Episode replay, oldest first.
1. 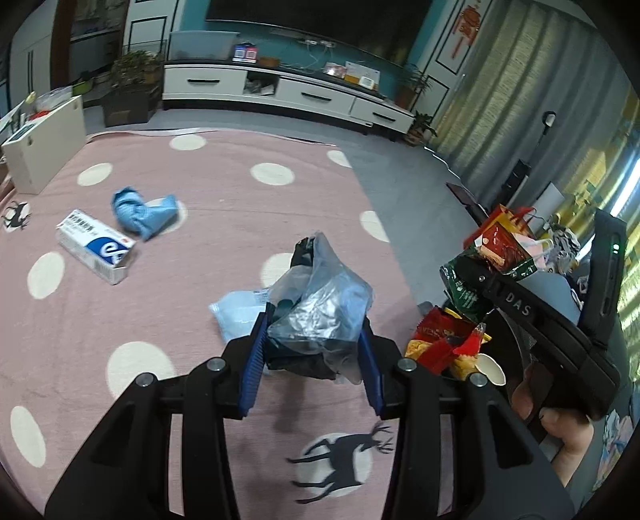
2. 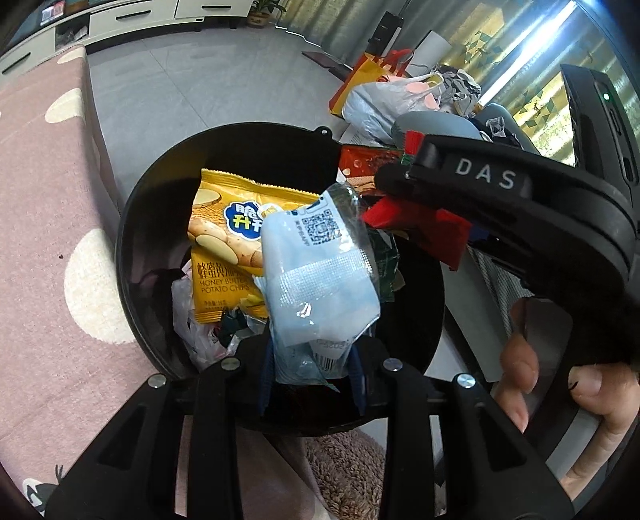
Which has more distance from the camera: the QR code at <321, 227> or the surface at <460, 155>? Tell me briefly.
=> That would be the QR code at <321, 227>.
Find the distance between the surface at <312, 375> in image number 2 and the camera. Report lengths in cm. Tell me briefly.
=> It's roughly 9.9 centimetres from the lens.
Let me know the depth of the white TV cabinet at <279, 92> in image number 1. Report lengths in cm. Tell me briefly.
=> About 147.6 centimetres.
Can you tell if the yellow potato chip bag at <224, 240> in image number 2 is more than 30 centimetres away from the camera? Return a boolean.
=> False
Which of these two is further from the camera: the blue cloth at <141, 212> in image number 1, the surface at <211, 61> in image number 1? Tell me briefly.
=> The surface at <211, 61> in image number 1 is deeper.
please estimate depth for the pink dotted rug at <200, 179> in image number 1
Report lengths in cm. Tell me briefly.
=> It's roughly 33.6 centimetres from the lens.
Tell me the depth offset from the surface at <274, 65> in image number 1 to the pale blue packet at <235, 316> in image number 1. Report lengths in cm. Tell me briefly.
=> Approximately -116.1 centimetres.
